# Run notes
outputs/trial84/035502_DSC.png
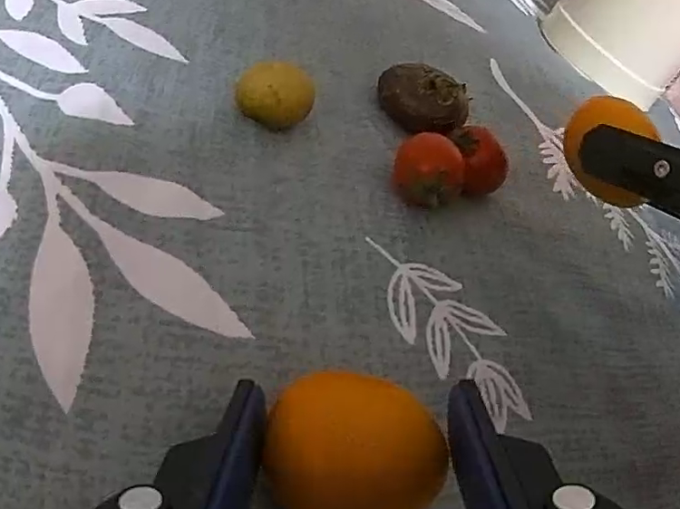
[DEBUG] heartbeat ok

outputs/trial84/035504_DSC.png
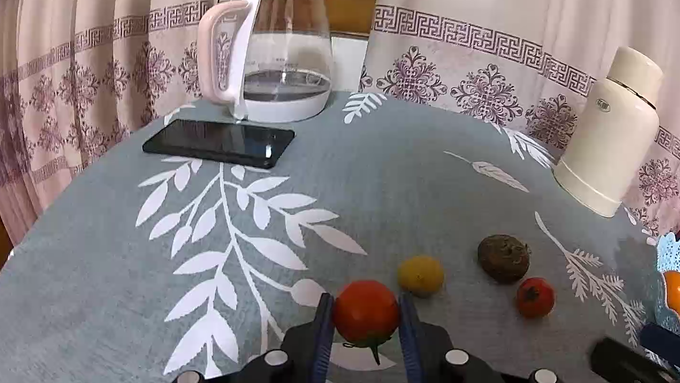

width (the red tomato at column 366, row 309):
2.7 cm.
